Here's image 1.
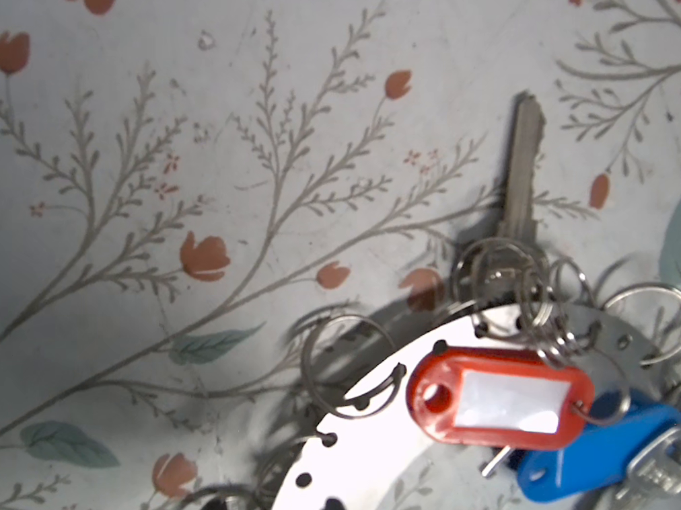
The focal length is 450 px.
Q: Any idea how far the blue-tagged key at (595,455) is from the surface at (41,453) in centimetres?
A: 14.5 centimeters
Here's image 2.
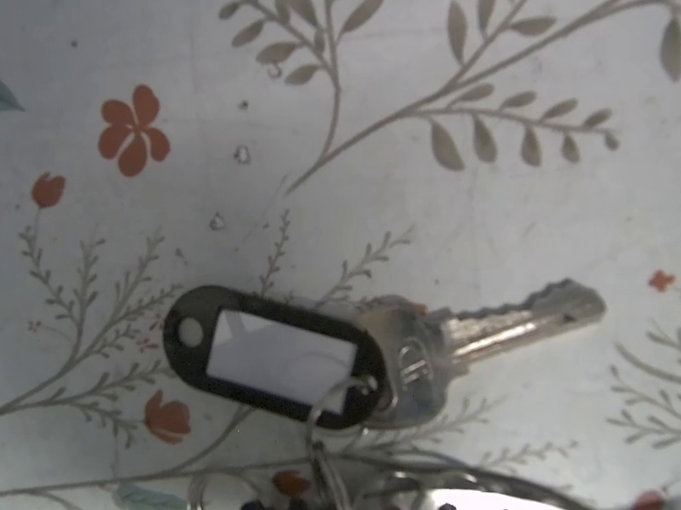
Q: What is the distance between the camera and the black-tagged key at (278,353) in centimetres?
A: 9.8 centimeters
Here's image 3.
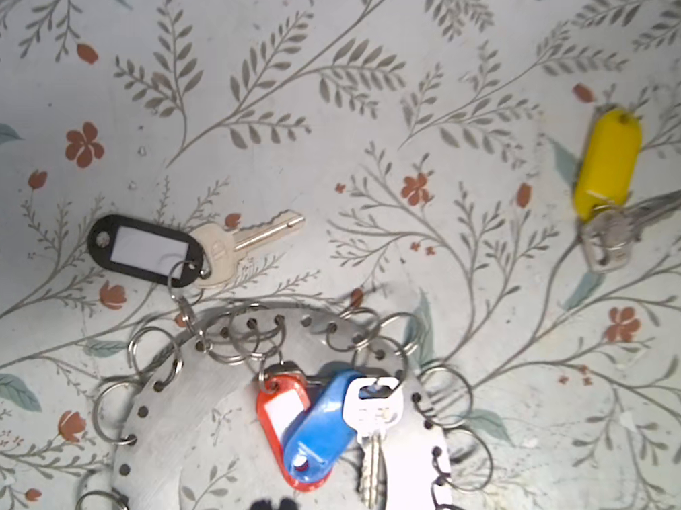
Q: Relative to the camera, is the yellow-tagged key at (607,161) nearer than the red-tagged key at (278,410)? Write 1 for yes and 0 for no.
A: 0
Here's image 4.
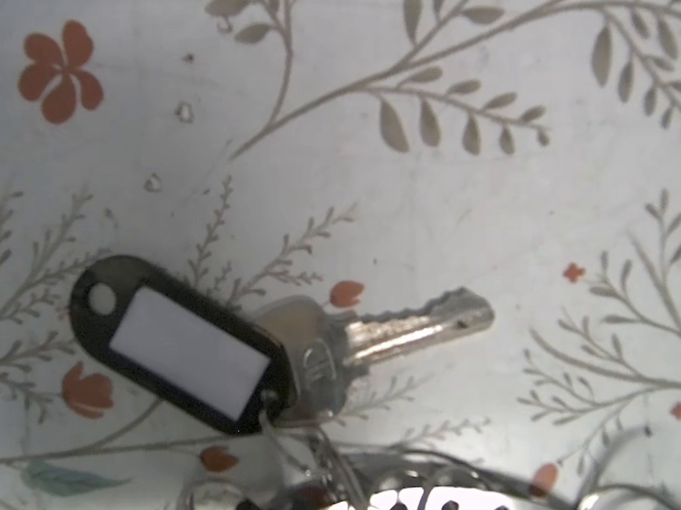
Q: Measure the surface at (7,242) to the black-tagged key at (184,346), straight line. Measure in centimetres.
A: 4.1 centimeters
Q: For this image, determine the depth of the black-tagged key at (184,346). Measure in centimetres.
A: 9.1 centimeters
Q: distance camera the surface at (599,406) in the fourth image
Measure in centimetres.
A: 11.0 centimeters
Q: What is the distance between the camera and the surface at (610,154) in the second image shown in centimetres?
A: 9.6 centimeters
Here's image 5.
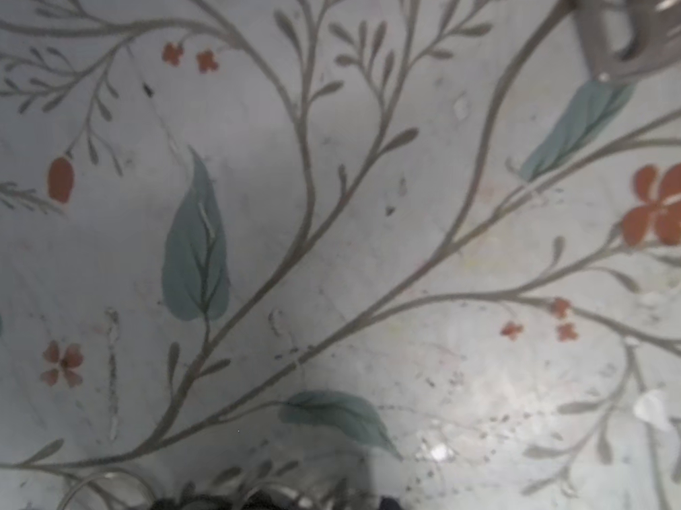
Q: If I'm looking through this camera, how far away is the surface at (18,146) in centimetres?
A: 8.4 centimeters
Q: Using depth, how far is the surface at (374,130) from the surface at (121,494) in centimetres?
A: 9.4 centimeters
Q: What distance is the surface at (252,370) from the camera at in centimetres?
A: 9.5 centimeters
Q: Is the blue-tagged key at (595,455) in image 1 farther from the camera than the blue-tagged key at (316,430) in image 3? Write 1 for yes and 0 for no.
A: 0
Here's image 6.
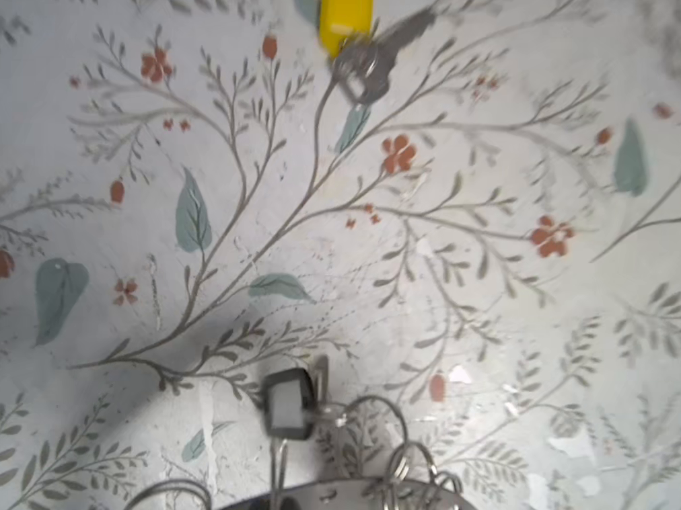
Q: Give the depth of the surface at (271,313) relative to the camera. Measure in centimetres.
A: 18.3 centimeters
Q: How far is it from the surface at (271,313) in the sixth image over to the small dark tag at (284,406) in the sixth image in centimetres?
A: 3.5 centimeters
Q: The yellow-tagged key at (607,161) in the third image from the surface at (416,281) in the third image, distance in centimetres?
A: 9.6 centimeters
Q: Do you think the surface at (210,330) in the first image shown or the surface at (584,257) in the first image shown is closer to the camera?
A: the surface at (210,330) in the first image shown
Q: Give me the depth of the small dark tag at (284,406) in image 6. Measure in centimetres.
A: 17.2 centimeters
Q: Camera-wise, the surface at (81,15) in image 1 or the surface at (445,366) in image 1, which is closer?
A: the surface at (81,15) in image 1
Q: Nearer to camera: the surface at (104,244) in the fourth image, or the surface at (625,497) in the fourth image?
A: the surface at (104,244) in the fourth image
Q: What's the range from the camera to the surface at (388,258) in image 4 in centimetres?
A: 9.7 centimeters
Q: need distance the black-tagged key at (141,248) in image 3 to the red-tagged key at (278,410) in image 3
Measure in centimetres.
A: 8.5 centimeters
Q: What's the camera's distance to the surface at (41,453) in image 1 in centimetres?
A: 9.8 centimeters
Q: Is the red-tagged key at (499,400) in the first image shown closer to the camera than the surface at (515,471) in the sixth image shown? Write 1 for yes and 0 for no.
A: 1
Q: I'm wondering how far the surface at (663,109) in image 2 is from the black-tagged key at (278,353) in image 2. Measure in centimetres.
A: 8.6 centimeters
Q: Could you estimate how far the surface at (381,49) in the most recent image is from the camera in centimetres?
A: 19.9 centimeters
